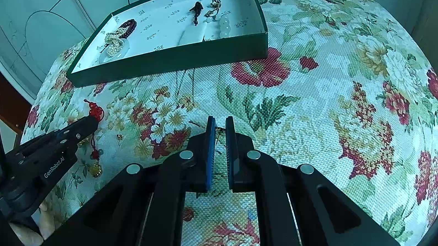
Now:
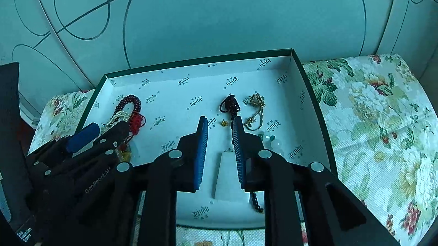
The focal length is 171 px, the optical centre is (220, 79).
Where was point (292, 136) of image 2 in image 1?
[239, 17]
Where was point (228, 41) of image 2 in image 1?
out of view
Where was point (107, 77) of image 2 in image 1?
[112, 15]
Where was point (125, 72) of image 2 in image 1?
[126, 8]
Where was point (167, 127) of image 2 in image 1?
[153, 28]
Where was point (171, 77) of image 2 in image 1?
[159, 4]
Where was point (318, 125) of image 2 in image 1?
[254, 1]
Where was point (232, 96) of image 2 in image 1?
[198, 2]
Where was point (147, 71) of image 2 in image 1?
[142, 3]
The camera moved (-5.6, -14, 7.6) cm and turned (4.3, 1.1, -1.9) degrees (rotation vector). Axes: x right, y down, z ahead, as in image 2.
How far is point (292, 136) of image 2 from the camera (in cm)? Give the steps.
Same point in image 1: (239, 17)
Lens distortion: too large to triangulate
Depth ≈ 17.6 cm
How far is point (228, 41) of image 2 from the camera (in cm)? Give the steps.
Same point in image 1: out of view, so can't triangulate
Depth ≈ 27.6 cm
